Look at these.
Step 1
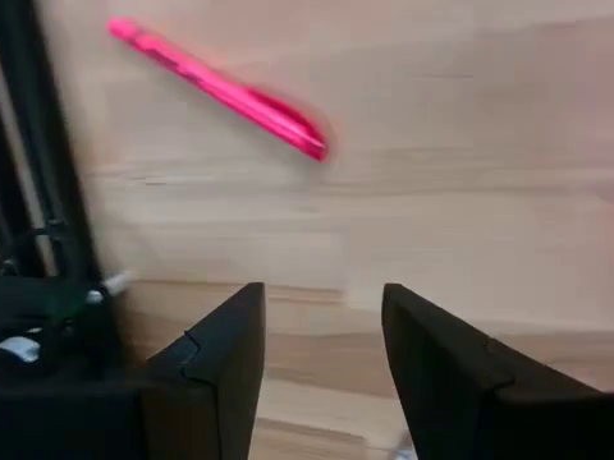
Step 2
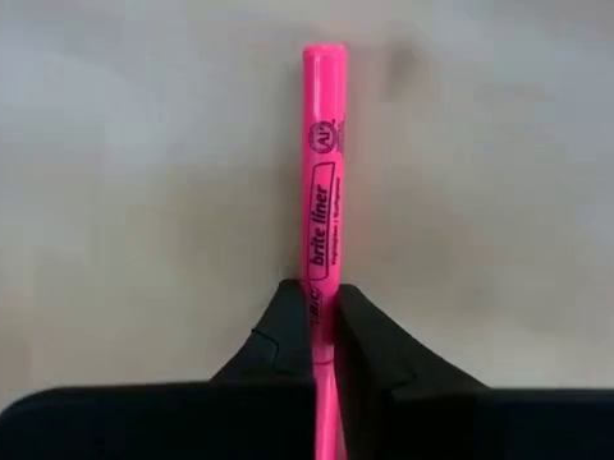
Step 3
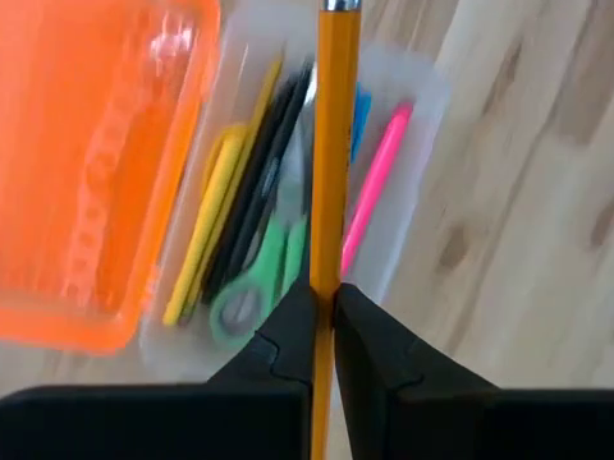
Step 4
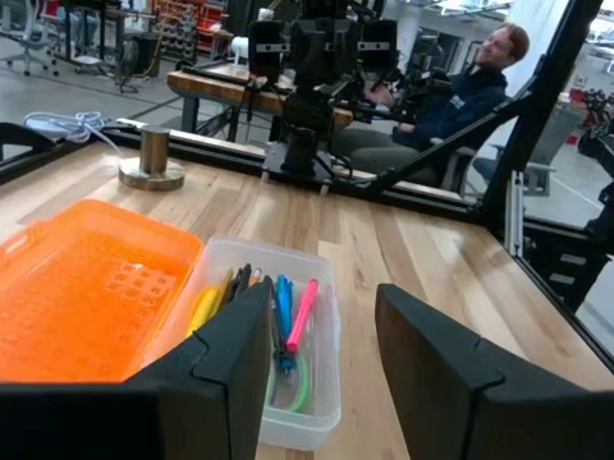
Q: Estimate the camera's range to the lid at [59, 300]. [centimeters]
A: 33.5 centimetres
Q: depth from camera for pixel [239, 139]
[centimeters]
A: 305.0 centimetres
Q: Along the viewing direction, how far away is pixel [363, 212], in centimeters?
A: 70.0 centimetres
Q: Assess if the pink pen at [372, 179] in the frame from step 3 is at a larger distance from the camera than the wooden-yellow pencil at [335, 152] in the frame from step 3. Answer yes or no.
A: yes
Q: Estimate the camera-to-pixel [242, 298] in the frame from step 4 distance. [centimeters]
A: 9.5 centimetres
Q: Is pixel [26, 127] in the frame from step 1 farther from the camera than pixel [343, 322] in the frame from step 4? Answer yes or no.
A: no
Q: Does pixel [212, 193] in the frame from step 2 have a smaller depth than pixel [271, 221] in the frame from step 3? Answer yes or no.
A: yes
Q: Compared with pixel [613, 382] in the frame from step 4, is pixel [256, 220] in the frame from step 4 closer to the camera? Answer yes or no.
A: no
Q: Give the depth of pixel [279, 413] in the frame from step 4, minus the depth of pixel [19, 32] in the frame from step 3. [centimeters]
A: 4.7 centimetres
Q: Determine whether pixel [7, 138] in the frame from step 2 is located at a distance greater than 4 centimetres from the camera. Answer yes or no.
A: yes
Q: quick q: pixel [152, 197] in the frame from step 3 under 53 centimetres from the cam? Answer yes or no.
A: yes
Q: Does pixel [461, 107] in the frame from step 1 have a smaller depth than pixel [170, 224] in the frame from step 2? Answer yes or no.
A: no
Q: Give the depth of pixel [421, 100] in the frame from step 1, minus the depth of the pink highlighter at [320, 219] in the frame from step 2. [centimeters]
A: 9.4 centimetres
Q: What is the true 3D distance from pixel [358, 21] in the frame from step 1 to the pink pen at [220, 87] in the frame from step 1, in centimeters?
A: 7.3 centimetres
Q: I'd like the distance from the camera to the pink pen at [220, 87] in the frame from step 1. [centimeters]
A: 20.7 centimetres
